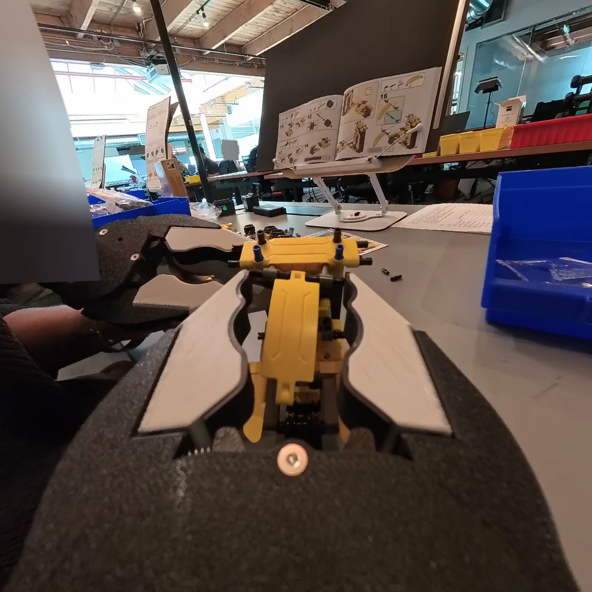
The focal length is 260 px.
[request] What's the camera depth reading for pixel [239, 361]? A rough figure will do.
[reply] Roughly 8 cm
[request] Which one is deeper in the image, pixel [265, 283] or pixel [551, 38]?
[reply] Pixel [551, 38]
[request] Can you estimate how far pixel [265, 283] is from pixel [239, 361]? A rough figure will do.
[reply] Roughly 8 cm
